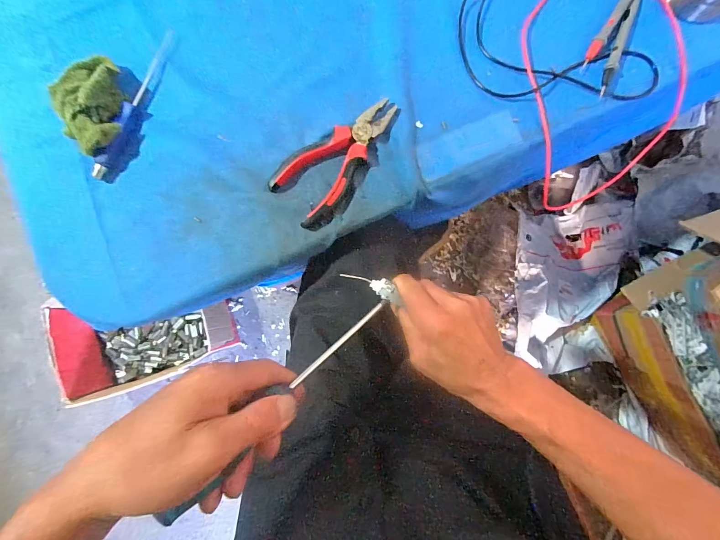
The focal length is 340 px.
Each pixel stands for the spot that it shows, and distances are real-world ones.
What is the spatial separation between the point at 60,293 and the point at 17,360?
1.08 m

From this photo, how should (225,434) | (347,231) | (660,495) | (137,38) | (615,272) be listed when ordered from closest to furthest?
1. (225,434)
2. (660,495)
3. (347,231)
4. (137,38)
5. (615,272)

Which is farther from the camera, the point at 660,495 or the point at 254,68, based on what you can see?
the point at 254,68

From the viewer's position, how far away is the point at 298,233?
372 millimetres

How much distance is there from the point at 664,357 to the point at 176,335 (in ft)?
3.89

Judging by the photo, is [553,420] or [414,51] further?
[414,51]

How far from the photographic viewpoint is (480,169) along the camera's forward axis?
374mm

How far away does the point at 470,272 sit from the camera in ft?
3.26

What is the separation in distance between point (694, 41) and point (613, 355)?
71.7cm

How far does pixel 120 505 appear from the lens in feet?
0.62

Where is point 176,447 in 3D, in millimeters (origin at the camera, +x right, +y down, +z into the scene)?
(-104, 101, 195)

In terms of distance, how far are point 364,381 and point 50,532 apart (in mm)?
275

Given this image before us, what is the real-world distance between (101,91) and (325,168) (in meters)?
0.26

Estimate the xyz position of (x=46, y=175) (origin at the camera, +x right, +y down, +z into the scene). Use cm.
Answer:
(-35.8, -10.8, 39.4)

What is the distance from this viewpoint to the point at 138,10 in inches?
16.77

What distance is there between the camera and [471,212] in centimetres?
100.6

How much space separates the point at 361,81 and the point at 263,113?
117 mm

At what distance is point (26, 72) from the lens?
0.41 metres

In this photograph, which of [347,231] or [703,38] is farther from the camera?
[703,38]

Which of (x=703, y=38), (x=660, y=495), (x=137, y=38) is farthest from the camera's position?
(x=703, y=38)

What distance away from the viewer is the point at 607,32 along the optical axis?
37.0 cm

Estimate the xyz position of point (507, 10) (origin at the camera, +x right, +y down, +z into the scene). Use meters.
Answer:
(0.165, -0.290, 0.385)

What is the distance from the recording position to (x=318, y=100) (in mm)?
388
